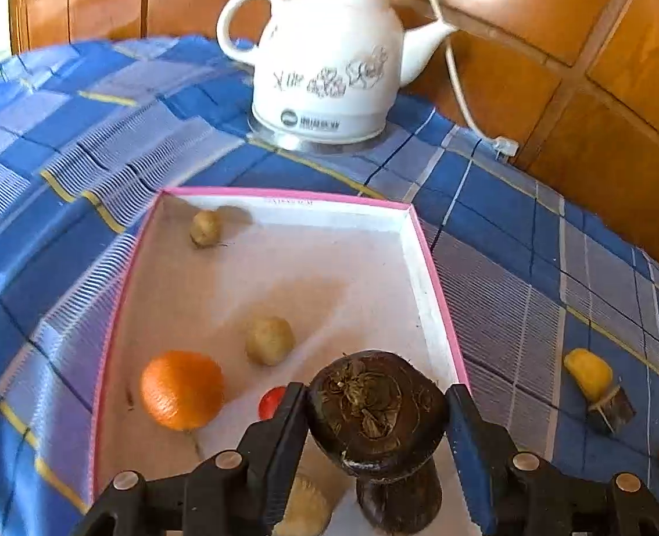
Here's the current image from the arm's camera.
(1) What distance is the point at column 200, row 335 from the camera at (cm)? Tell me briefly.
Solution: Around 19.8 cm.
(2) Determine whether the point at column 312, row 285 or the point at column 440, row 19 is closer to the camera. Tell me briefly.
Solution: The point at column 312, row 285 is nearer.
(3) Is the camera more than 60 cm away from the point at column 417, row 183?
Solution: No.
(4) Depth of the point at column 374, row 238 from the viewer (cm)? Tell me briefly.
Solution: About 26.8 cm.
